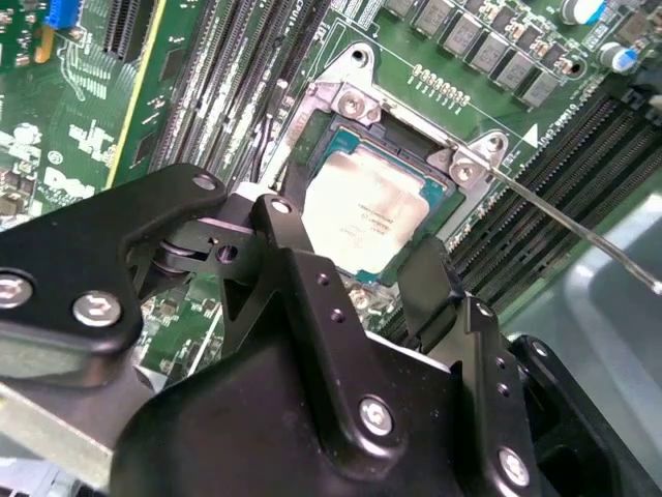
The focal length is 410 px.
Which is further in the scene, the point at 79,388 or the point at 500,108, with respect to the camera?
the point at 500,108

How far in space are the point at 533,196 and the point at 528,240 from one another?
46mm

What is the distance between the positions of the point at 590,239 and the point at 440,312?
46 millimetres

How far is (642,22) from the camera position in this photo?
0.12m

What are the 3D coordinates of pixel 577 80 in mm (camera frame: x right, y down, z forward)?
(81, -54, 133)

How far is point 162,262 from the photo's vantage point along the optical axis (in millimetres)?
101

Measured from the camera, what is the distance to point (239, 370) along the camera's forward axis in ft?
0.22

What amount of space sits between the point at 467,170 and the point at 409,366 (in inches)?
3.32

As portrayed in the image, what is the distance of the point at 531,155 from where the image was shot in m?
0.15

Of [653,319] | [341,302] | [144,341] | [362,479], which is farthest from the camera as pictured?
[144,341]

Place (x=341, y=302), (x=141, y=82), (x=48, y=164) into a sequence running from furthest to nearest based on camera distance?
(x=48, y=164) > (x=141, y=82) > (x=341, y=302)

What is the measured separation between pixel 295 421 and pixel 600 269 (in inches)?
5.97

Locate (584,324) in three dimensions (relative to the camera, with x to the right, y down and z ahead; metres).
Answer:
(0.099, 0.031, 0.157)

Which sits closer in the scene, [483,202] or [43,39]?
[43,39]

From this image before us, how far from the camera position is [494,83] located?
134mm

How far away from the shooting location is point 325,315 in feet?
0.26

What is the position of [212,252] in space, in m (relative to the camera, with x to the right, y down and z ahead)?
(-0.030, 0.002, 0.104)

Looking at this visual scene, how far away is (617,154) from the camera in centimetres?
14.2

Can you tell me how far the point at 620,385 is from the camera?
5.30 inches

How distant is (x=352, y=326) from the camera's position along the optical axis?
0.261 ft

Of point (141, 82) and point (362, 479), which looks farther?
point (141, 82)

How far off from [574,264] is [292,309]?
141 millimetres

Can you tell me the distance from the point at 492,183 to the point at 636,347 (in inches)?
2.87
